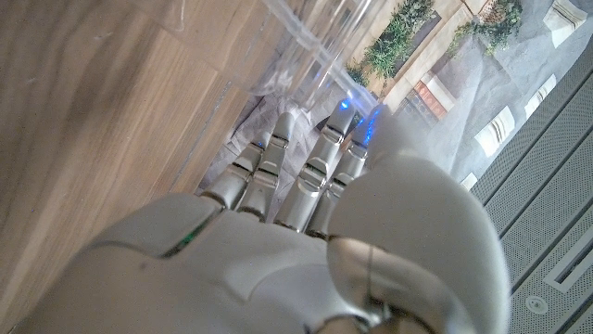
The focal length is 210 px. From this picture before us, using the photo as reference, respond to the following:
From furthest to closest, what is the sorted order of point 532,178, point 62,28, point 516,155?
point 516,155, point 532,178, point 62,28

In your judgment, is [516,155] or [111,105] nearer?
[111,105]

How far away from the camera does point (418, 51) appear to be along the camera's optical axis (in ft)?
2.124

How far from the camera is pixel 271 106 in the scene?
657mm

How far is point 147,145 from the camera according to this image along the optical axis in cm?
25.3

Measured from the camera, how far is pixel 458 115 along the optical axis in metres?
0.699

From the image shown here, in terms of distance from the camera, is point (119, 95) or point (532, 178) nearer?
point (119, 95)

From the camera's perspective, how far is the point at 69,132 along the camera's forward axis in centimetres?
14.7

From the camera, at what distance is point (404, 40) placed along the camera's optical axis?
2.097ft

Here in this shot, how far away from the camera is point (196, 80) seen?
0.273m

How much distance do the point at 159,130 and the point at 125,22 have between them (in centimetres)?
13.8

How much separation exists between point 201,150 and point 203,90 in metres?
0.208

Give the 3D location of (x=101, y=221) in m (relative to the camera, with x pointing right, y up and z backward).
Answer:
(-0.242, -0.053, -0.252)

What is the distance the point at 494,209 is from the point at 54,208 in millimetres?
1844

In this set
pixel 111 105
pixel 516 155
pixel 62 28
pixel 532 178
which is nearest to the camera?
pixel 62 28

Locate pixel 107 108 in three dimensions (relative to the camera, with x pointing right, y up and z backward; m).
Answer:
(-0.154, 0.049, -0.166)

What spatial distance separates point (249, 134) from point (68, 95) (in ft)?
1.788

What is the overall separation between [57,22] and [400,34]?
2.474 ft

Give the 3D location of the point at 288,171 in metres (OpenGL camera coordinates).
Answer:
(-0.039, 0.010, -0.700)

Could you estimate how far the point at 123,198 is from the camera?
27.0cm

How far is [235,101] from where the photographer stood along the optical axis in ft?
1.706

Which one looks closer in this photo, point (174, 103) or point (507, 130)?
point (174, 103)

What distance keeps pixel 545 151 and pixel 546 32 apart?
3.220 feet
